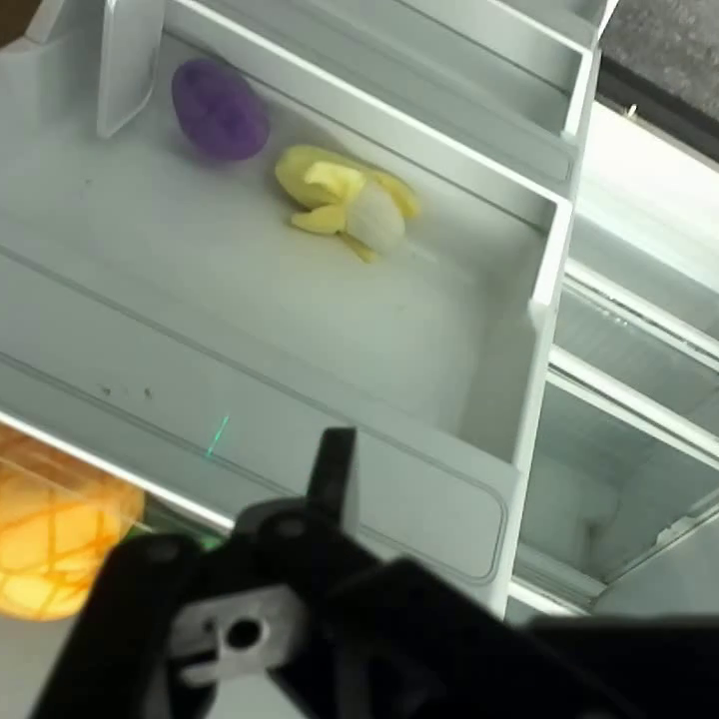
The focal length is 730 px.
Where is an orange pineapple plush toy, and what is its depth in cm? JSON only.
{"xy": [14, 517], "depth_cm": 29.7}
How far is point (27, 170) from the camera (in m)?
0.571
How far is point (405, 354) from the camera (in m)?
0.592
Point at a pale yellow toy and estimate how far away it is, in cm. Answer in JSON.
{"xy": [360, 203], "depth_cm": 61.8}
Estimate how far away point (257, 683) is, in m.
0.389
